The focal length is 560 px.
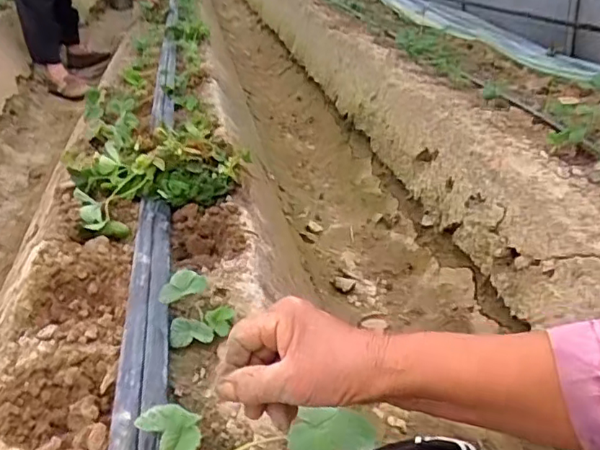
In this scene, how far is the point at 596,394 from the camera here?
0.35m

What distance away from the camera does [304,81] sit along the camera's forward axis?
216.9cm

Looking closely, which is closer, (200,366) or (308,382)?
(308,382)

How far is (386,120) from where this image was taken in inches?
61.86

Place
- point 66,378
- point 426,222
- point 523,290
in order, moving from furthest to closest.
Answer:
point 426,222
point 523,290
point 66,378

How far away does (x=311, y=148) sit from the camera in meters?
1.80

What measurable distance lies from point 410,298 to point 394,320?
0.221 ft

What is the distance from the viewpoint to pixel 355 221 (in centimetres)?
139.8

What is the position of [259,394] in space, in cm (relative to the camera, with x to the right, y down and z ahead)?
(-2.7, 11.2, 37.2)

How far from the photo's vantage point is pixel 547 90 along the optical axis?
163.3 centimetres

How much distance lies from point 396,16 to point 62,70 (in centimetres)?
150.6

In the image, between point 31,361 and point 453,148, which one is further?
point 453,148

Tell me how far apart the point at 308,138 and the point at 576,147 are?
0.89 metres

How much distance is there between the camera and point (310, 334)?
1.248 feet

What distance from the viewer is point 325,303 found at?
109.5 cm

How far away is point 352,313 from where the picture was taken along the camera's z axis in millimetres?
1100

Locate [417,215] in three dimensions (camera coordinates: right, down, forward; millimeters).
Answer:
(265, -20, 1269)

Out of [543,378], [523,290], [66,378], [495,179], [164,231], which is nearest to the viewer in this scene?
[543,378]

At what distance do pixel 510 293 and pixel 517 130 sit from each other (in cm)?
47.2

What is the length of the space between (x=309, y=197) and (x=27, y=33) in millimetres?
1358

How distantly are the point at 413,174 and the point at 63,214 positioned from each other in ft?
2.71

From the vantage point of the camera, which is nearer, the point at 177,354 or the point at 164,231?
the point at 177,354

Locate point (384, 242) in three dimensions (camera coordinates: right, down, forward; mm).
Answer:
(195, 41, 1305)
